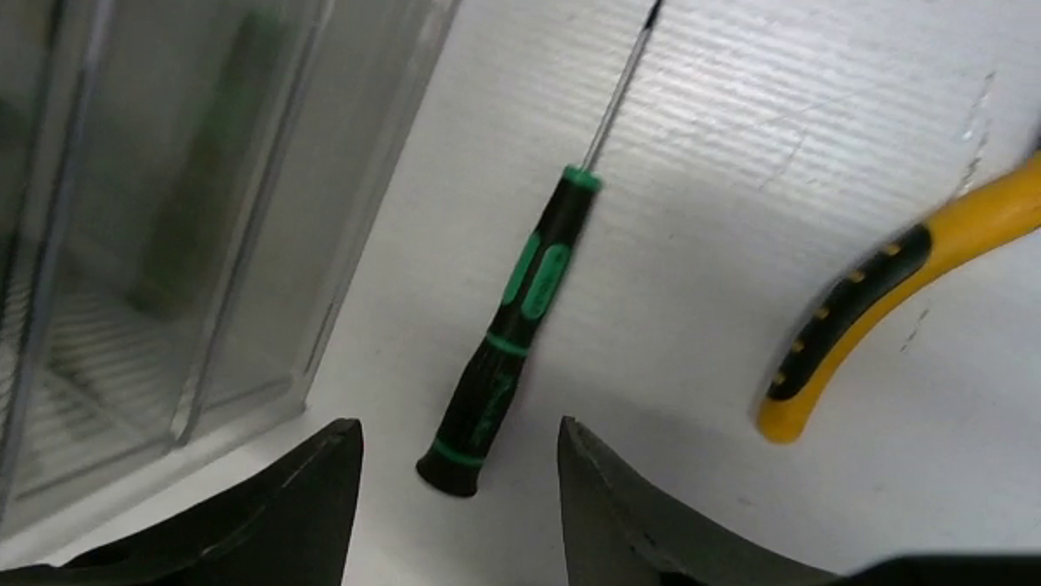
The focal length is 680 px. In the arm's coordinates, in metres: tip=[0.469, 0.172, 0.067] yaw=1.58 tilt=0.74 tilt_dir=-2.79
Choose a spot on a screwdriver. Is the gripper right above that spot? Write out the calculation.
Screwdriver: pixel (530, 307)
Spot straight below the gripper: (508, 394)
Error right in the image ≈ 0.006 m
Error up in the image ≈ 0.024 m
Image right, in the arm's axes = (cos(yaw), sin(yaw)) = (cos(1.58), sin(1.58)) = (-0.009, 1.000)
Image up, in the arm's axes = (-sin(yaw), cos(yaw)) = (-1.000, -0.009)
Move = error right * image right + error up * image up = 0.006 * (-0.009, 1.000) + 0.024 * (-1.000, -0.009) = (-0.024, 0.006) m
Goal = tip + move = (0.469, 0.172) + (-0.024, 0.006) = (0.445, 0.178) m
Distance to move = sqrt((-0.024)^2 + 0.006^2) = 0.025 m
Lined up (within 0.02 m)? 0.025 >= 0.02, so no
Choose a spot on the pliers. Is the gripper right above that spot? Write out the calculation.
Pliers: pixel (894, 292)
Spot straight below the gripper: (508, 394)
Error right in the image ≈ 0.091 m
Error up in the image ≈ 0.032 m
Image right, in the arm's axes = (cos(yaw), sin(yaw)) = (cos(1.58), sin(1.58)) = (-0.009, 1.000)
Image up, in the arm's axes = (-sin(yaw), cos(yaw)) = (-1.000, -0.009)
Move = error right * image right + error up * image up = 0.091 * (-0.009, 1.000) + 0.032 * (-1.000, -0.009) = (-0.033, 0.091) m
Goal = tip + move = (0.469, 0.172) + (-0.033, 0.091) = (0.436, 0.263) m
Distance to move = sqrt((-0.033)^2 + 0.091^2) = 0.097 m
Lined up (within 0.02 m)? 0.097 >= 0.02, so no
